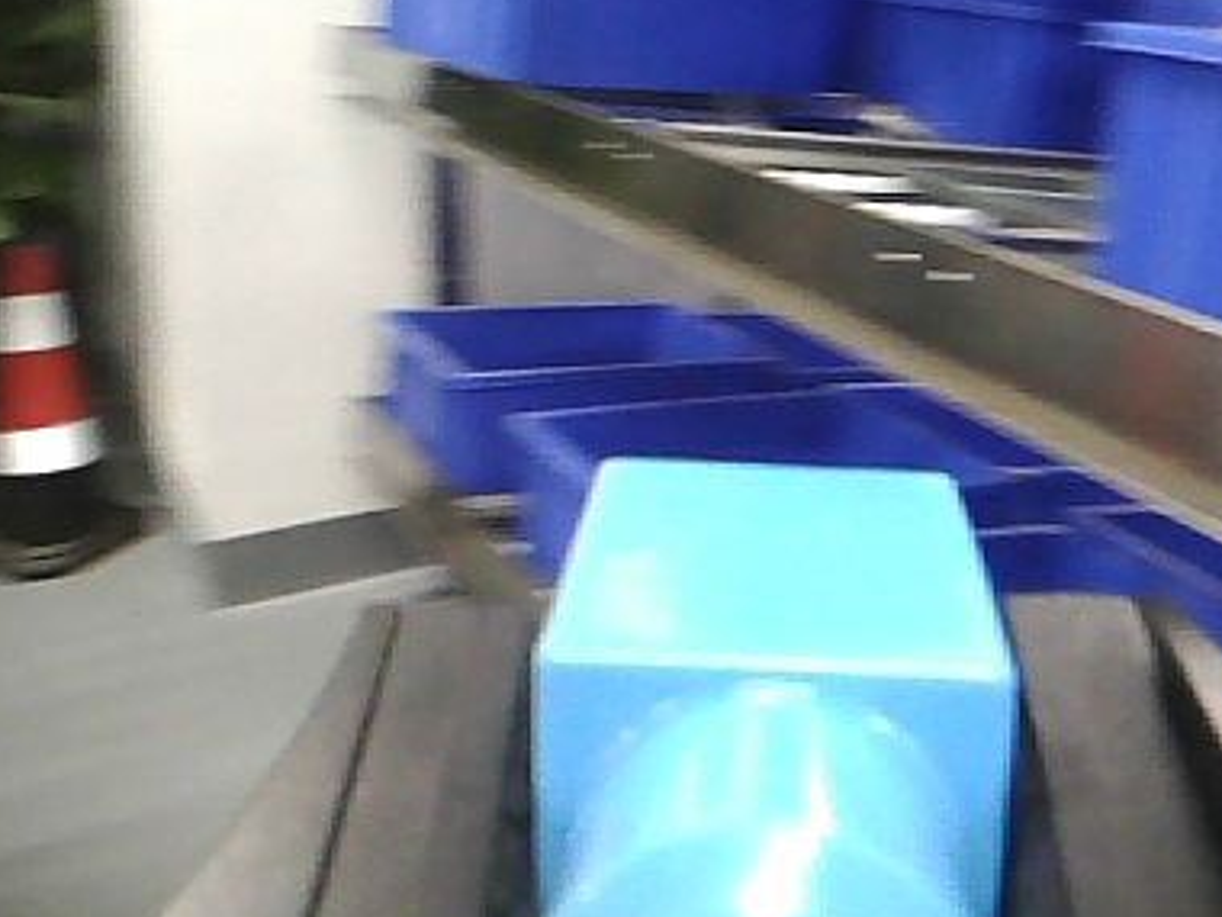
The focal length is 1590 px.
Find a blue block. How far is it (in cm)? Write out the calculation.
Location: (776, 674)
Opposite edges: (535, 782), (1004, 796)
Size in pixels = √((1004 - 535)² + (796 - 782)²) = 469 px
Actual size ≈ 2.9 cm
Distance = focal length × actual size / size in pixels = 1590 × 2.9 / 469 = 9.8 cm
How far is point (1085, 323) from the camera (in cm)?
91.0
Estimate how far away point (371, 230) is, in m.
2.44
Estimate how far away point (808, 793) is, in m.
0.09
